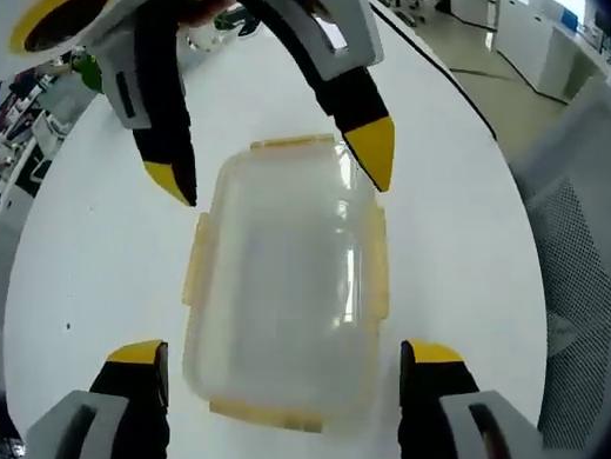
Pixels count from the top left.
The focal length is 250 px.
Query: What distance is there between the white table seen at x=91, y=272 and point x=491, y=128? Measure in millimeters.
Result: About 572 millimeters
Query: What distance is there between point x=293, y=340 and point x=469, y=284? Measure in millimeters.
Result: About 153 millimeters
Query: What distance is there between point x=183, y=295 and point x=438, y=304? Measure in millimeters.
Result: About 228 millimeters
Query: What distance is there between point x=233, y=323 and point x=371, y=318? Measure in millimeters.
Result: About 115 millimeters
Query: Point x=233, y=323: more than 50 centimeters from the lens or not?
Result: Nope
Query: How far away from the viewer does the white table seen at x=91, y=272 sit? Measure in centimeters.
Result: About 25.9 centimeters
